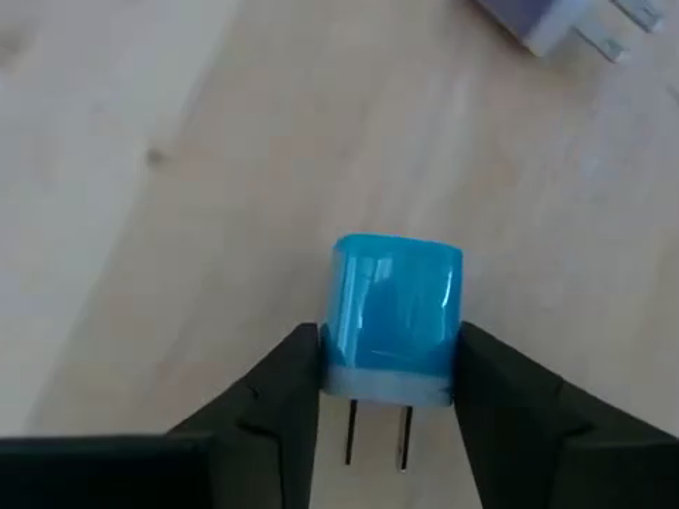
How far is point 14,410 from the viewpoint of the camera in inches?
4.45

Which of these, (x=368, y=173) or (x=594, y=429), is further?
(x=368, y=173)

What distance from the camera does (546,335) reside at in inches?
4.92

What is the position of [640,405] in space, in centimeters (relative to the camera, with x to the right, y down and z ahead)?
(8.3, 4.2, 12.4)

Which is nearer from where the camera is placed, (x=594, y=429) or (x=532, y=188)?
(x=594, y=429)

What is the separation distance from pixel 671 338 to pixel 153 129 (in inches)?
6.10

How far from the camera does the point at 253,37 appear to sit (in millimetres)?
129

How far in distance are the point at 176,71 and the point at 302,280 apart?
0.07 metres

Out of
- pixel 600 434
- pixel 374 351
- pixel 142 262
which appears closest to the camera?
pixel 600 434

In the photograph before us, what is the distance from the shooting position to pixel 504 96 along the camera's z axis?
0.13 metres

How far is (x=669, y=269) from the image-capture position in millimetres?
130

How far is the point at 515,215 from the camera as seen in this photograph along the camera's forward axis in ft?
0.42

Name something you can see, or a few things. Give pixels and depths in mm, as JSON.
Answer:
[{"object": "small light-blue plug", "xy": [396, 314], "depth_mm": 91}]

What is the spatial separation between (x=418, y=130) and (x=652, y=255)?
0.08 m

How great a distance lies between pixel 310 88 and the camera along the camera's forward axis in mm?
128

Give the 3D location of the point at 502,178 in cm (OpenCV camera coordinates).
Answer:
(4.6, -2.1, 12.9)

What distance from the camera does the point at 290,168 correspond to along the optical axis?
4.94 inches

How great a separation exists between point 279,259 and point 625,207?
100mm
